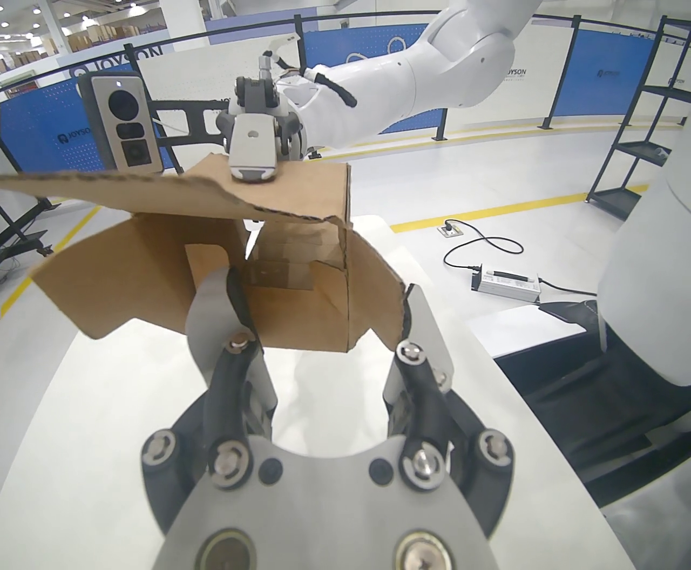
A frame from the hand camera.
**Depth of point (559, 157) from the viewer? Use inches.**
That's 91.5in.

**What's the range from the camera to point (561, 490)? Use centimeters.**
The depth is 22.0cm.

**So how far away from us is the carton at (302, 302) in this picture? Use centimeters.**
I'd estimate 12.8cm.

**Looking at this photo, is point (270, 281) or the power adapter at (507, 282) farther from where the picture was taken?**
Probably the power adapter at (507, 282).

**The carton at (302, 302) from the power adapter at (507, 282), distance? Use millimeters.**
About 1312mm.

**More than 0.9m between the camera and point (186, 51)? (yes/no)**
yes

